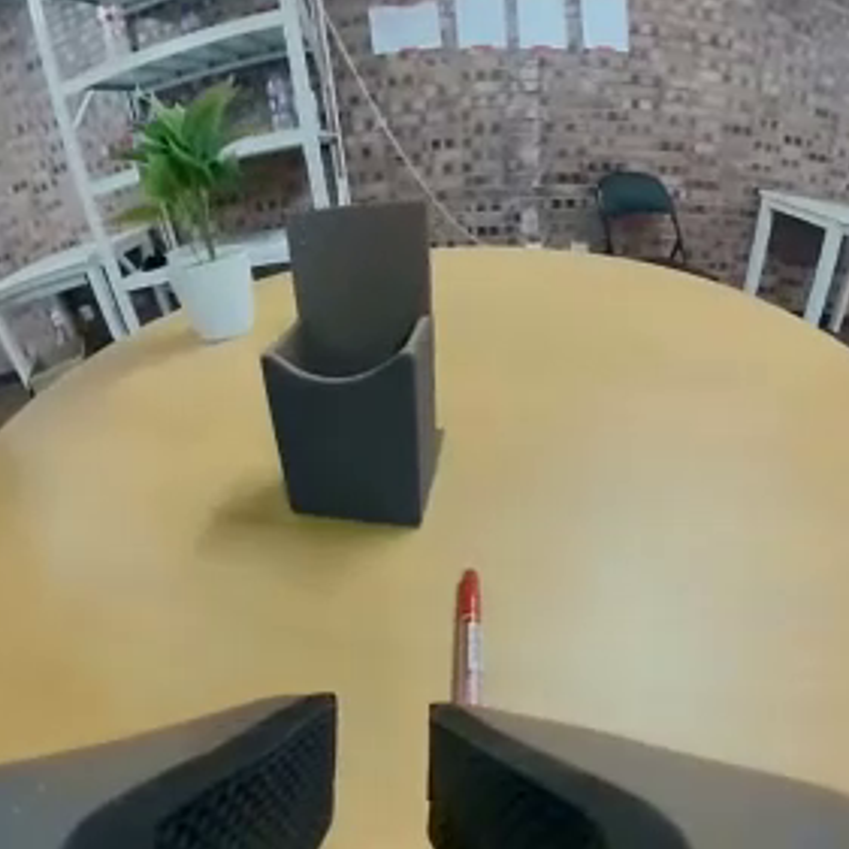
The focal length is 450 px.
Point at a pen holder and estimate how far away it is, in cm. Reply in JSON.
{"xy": [361, 412], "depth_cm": 22.6}
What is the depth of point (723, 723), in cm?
14.6
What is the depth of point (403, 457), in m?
0.233
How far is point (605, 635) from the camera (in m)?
0.186
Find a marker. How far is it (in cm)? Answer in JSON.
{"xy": [466, 629], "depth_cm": 19.8}
